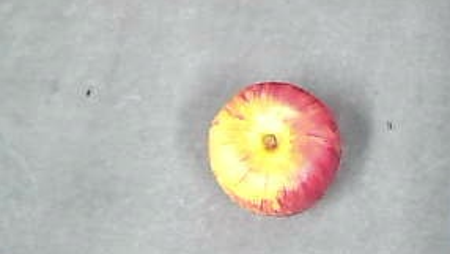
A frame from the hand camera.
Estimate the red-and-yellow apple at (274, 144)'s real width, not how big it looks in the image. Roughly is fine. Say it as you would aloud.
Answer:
Seven centimetres.
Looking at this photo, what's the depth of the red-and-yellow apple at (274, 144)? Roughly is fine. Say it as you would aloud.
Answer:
Thirty-seven centimetres.
